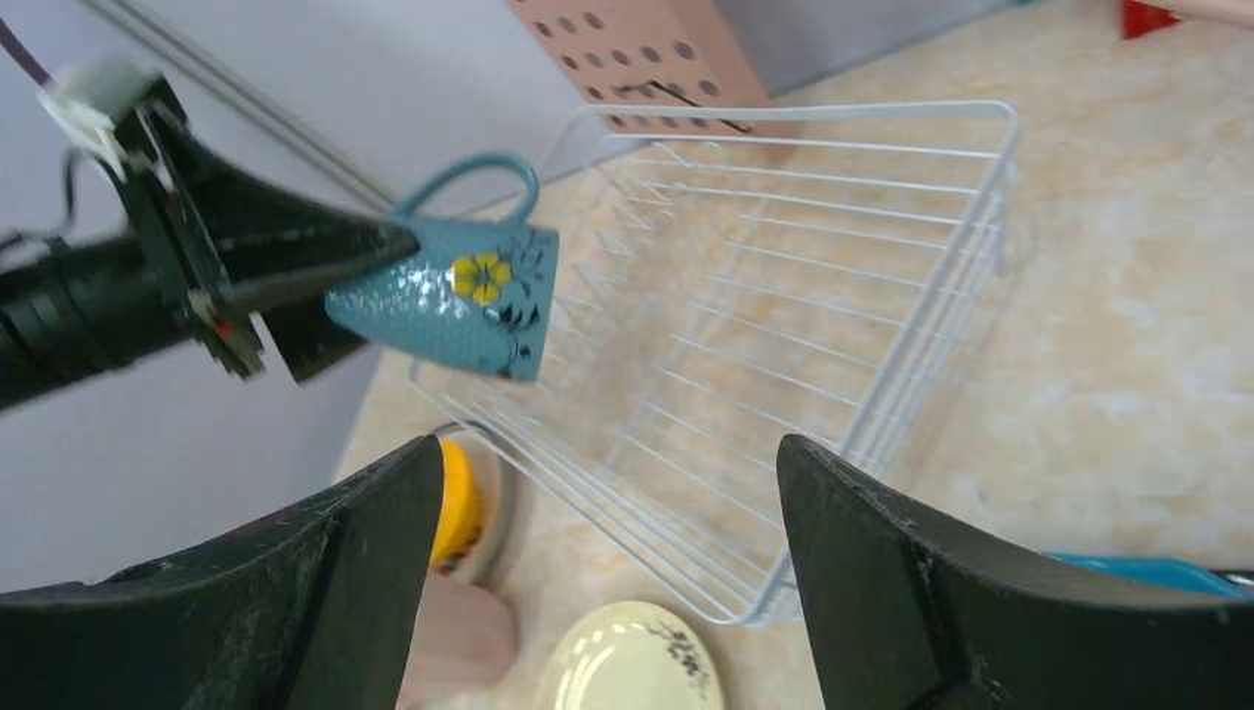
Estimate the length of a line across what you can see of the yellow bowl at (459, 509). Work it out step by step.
Physical size ~ 8.7 cm
Opposite edges: (454, 552), (463, 451)
Size in the image = sqrt((463 - 454)**2 + (552 - 451)**2) = 101 px
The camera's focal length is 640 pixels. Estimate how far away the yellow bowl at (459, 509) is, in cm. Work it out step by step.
Depth = focal length * physical size / size in the image = 640 * 8.7 / 101 = 55.1 cm
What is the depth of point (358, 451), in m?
0.797
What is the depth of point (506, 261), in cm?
29.8
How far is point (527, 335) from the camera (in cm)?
30.0
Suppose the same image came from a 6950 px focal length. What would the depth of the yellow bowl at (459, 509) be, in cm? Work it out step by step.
Depth = focal length * physical size / size in the image = 6950 * 8.7 / 101 = 598.7 cm
